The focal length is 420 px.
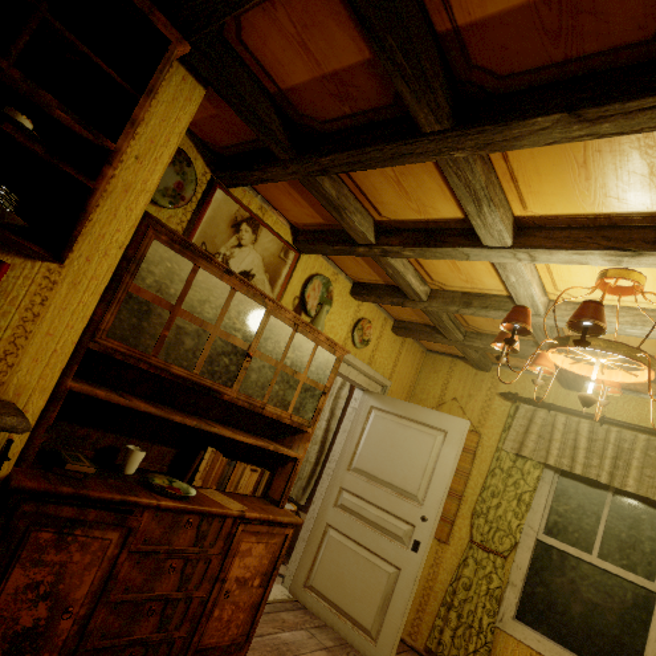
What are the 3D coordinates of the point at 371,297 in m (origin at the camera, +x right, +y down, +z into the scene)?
(0.37, -0.27, 3.79)

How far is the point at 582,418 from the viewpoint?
405cm

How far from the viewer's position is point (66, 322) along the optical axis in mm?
1668

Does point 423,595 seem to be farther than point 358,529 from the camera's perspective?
Yes

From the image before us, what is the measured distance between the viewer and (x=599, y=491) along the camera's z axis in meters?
3.83

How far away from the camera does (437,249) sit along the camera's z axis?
100 inches

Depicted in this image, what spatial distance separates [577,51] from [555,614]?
4133mm

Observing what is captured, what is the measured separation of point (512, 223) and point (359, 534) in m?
2.98

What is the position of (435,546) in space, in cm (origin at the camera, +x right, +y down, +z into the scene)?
(106, 219, 427)

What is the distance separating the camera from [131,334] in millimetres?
1977

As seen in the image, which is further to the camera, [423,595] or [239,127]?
[423,595]

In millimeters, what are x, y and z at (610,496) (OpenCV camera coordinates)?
(2391, 1438, 3744)

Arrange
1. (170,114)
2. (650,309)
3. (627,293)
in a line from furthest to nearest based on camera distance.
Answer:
(650,309)
(627,293)
(170,114)

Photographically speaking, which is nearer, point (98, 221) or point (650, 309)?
point (98, 221)

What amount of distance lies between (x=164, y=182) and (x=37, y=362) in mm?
1321

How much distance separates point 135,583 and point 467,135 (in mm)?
2514

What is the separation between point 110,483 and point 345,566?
102 inches

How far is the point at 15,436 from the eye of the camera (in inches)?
62.2

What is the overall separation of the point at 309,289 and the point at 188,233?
3.83 feet

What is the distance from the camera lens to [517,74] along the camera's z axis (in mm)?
1491

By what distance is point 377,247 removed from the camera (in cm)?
281

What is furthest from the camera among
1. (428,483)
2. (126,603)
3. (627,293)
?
(428,483)

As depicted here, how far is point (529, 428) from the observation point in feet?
13.4
